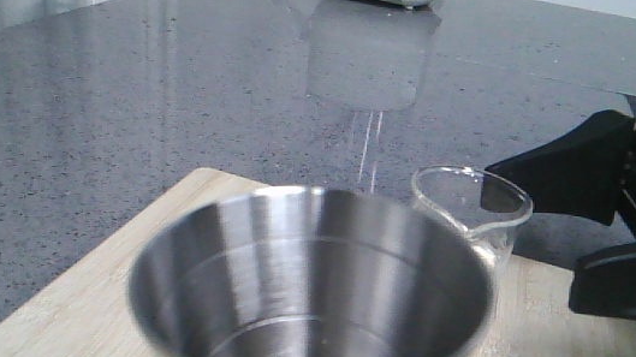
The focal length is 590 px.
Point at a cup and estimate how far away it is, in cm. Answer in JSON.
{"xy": [482, 204], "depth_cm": 25.7}
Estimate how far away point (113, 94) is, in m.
0.489
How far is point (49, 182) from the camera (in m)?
0.359
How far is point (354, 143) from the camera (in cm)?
46.7
